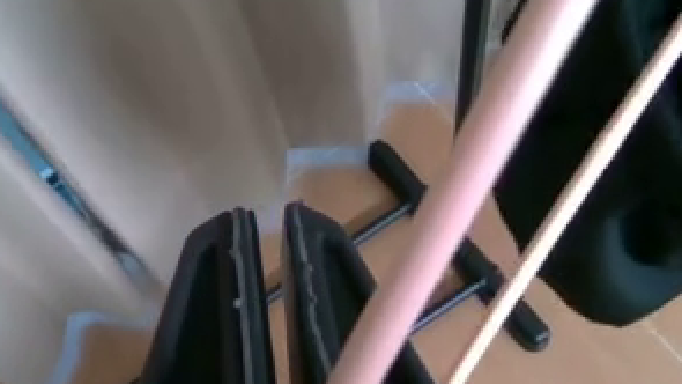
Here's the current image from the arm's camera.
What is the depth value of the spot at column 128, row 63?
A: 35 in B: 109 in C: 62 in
A
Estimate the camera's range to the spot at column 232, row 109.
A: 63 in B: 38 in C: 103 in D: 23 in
B
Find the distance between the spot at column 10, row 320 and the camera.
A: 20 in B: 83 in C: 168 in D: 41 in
D
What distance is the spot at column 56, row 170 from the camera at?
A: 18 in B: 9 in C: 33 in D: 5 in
C
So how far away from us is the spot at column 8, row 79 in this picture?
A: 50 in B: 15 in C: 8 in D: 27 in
D
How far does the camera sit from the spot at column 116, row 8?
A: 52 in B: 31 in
B
